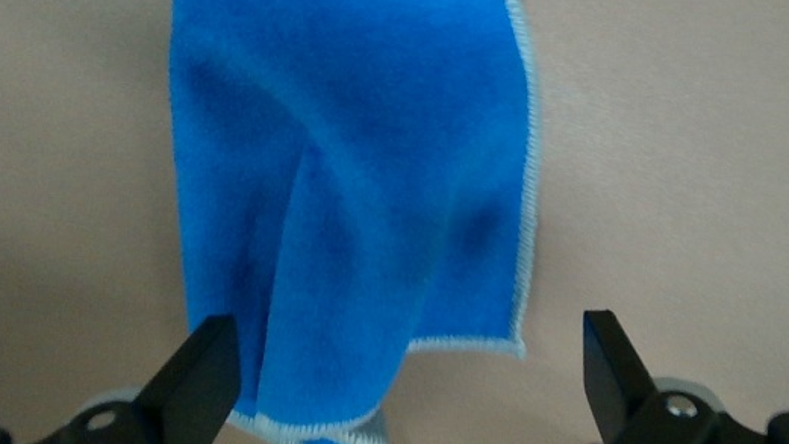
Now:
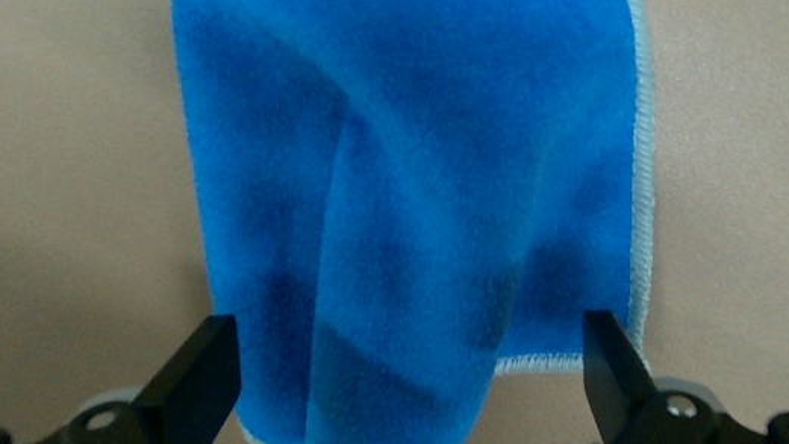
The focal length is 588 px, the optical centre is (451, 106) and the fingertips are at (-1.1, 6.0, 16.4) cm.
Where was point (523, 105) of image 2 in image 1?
[441, 149]
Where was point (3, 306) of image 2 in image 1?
out of view
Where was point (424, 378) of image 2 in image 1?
[356, 348]
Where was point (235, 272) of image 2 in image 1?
[207, 264]
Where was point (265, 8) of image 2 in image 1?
[251, 63]
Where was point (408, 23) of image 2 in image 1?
[360, 82]
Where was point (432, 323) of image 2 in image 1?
[364, 307]
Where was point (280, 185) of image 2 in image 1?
[248, 197]
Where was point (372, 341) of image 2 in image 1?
[318, 319]
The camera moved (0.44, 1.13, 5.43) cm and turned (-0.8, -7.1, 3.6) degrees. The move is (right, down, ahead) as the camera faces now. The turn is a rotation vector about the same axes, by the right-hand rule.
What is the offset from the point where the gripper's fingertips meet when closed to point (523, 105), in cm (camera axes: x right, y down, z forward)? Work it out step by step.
Same point in image 1: (441, 149)
Lens distortion: small
Corrected for the turn = (441, 149) rotated by (0.8, 7.1, -3.6) degrees = (517, 139)
Disparity in y = 139 - 105 = 34 px
Pixels from centre = 139 - 106 = 33 px
Depth = (focal length * move down - pixels from centre * move ahead) / disparity = (588 * 1.13 - 33 * 5.43) / 34 = (664.44 - 179.19) / 34 = 485.25 / 34 = 14.3 cm
Right of the camera = (x - centre x) * depth / focal length = (523 - 451) * 14.3 / 588 = 1.8 cm
Down from the camera = (y - centre y) * depth / focal length = (105 - 106) * 14.3 / 588 = 0.0 cm
From the fingertips = (right, down, depth) - fingertips = (1.8, 0.0, 14.3) - (-1.1, 6.0, 16.4) = (2.9, -6.0, -2.1) cm
Between the fingers? no
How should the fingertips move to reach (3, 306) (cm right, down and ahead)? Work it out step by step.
Same point in image 1: out of view, so can't triangulate
Depth ≈ 19.9 cm
Right of the camera ≈ -15.4 cm
Down from the camera ≈ 6.9 cm
From the fingertips = (right, down, depth) - fingertips = (-15.4, 6.9, 19.9) - (-1.1, 6.0, 16.4) = (-14.3, 0.9, 3.5) cm
Between the fingers? no
